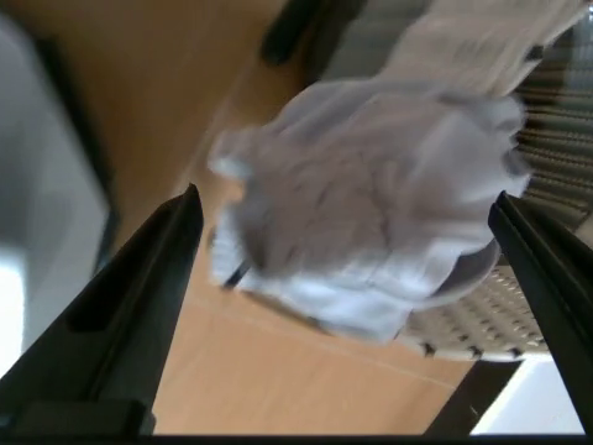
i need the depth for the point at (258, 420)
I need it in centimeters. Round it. 75 centimeters.
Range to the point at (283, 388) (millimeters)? 746 millimeters.
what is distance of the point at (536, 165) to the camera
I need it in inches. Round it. 21 inches.
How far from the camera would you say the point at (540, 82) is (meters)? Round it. 0.53 meters.
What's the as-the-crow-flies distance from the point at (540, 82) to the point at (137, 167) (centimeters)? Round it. 55 centimeters.
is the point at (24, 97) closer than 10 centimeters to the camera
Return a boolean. False
